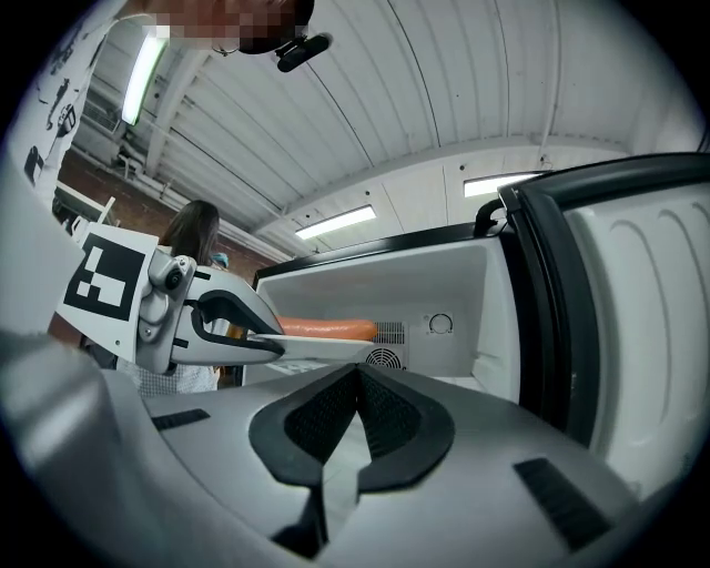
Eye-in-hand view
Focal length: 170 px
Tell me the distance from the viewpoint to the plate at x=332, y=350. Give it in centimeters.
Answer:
approx. 15.8 centimeters
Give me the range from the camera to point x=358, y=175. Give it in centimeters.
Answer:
approx. 166.7 centimeters
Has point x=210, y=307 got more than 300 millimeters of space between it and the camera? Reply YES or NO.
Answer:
NO
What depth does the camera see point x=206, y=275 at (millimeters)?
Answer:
approx. 128 millimeters
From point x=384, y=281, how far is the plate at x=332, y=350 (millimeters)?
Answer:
approx. 123 millimeters
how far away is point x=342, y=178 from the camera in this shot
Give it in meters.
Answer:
approx. 1.777 meters
